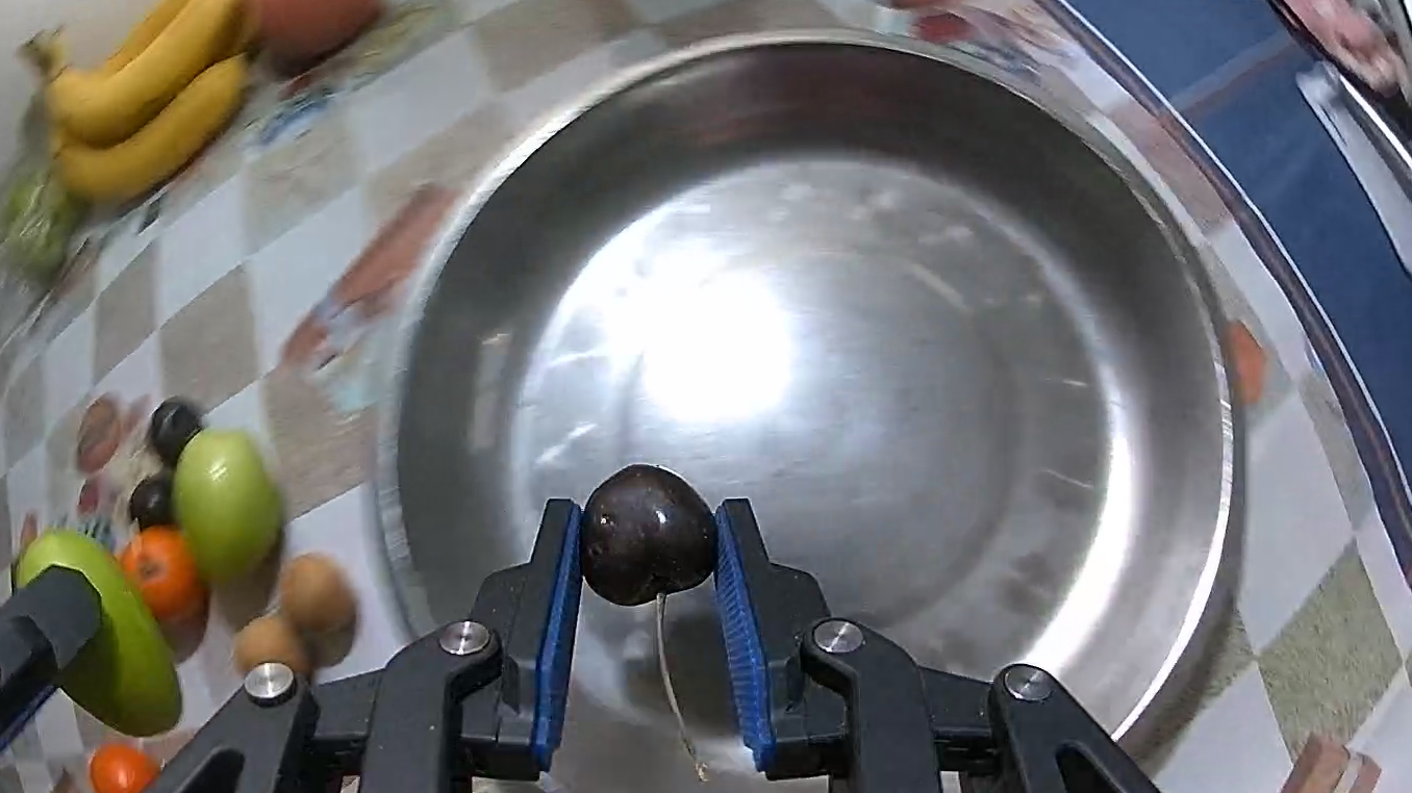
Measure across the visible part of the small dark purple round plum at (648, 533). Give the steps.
Physical span ≈ 2.6 cm
Opposite edges: (648, 466), (648, 600)
Span in pixels = 600 - 466 = 134 px
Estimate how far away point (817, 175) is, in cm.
19.1
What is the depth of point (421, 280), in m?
0.174
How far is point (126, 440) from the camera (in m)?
0.228
